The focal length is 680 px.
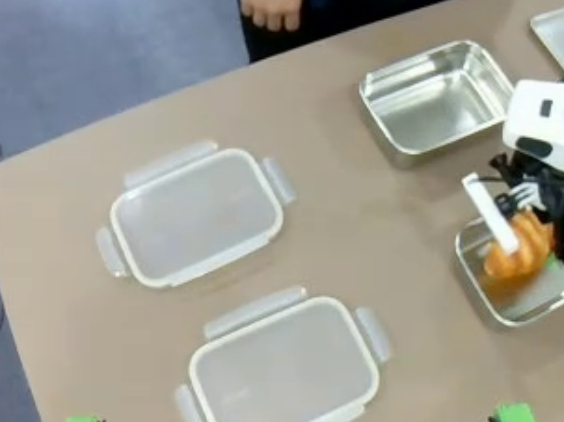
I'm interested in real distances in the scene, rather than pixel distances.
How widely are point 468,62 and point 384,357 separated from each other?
1.337 ft

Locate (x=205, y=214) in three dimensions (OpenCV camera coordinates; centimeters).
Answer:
(-8.9, 0.4, 78.4)

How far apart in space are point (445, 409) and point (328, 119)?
383 millimetres

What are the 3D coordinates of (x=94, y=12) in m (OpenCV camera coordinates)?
(-0.613, -0.652, 2.084)

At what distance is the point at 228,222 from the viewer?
30.75 inches

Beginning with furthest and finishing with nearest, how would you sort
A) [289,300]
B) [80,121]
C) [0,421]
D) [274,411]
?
1. [80,121]
2. [0,421]
3. [289,300]
4. [274,411]

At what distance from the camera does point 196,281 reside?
2.477 feet

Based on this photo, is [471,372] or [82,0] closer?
[471,372]

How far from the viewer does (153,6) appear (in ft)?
6.86

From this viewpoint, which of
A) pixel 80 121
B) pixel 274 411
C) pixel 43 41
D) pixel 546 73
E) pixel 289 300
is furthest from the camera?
pixel 43 41

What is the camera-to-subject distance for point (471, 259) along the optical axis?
0.77 m

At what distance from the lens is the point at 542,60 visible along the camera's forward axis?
0.90 metres

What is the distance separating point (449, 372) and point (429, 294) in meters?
0.09

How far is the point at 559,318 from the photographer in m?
0.73

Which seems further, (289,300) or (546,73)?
(546,73)

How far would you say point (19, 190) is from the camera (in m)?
0.81

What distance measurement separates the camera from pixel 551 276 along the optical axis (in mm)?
749

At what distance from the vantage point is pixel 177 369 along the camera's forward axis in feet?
2.33

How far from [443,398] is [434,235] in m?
0.19

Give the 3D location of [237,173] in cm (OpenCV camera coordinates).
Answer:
(-5.4, -4.5, 80.7)

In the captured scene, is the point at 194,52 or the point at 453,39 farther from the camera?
the point at 194,52

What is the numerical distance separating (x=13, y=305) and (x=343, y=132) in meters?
0.45

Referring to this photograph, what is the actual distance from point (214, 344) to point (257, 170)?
0.22m
